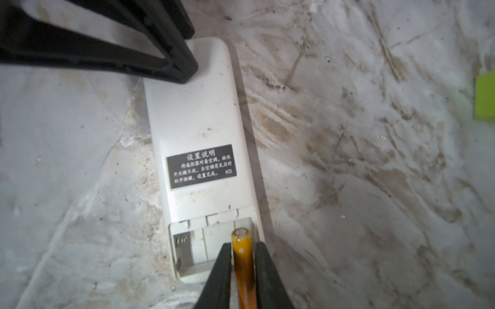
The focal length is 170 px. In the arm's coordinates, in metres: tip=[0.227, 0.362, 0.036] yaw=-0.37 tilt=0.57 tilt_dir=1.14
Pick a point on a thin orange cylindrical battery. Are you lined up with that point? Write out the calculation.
Thin orange cylindrical battery: at (242, 257)
Going straight down, the gripper lands at: (241, 252)
Gap right in the picture ≈ 0.000 m
Gap up in the picture ≈ 0.002 m
Picture right, in the arm's axes = (cos(yaw), sin(yaw)) = (cos(-0.37), sin(-0.37)) = (0.932, -0.362)
Picture up, in the arm's axes = (-sin(yaw), cos(yaw)) = (0.362, 0.932)
Move = gap right × picture right + gap up × picture up = 0.000 × (0.932, -0.362) + 0.002 × (0.362, 0.932) = (0.001, 0.002) m
Goal = tip + move = (0.227, 0.362) + (0.001, 0.002) = (0.228, 0.364) m
Length of the move = √(0.001² + 0.002²) = 0.002 m
Lined up (within 0.02 m)? 0.002 < 0.02, so yes
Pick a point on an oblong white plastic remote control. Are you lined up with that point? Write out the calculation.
Oblong white plastic remote control: at (198, 120)
Going straight down, the gripper lands at: (241, 252)
Gap right in the picture ≈ -0.024 m
Gap up in the picture ≈ 0.068 m
Picture right, in the arm's axes = (cos(yaw), sin(yaw)) = (cos(-0.37), sin(-0.37)) = (0.932, -0.362)
Picture up, in the arm's axes = (-sin(yaw), cos(yaw)) = (0.362, 0.932)
Move = gap right × picture right + gap up × picture up = -0.024 × (0.932, -0.362) + 0.068 × (0.362, 0.932) = (0.002, 0.072) m
Goal = tip + move = (0.227, 0.362) + (0.002, 0.072) = (0.229, 0.434) m
Length of the move = √(0.002² + 0.072²) = 0.072 m
Lined up (within 0.02 m)? 0.072 ≥ 0.02, so no
